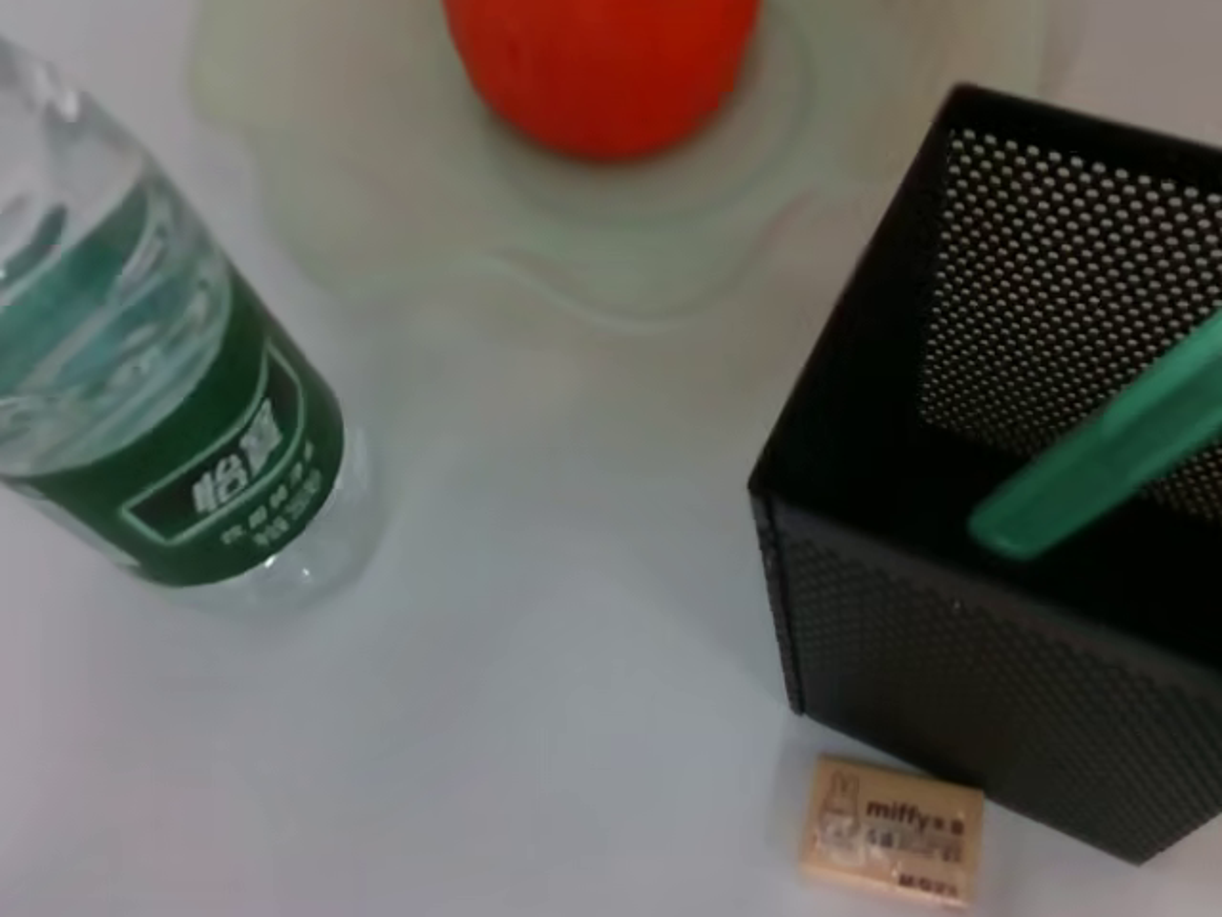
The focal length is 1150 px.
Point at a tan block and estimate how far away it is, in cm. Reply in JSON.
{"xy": [896, 831], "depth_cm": 21.5}
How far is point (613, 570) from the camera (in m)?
0.26
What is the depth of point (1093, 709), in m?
0.16
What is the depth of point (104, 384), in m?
0.19
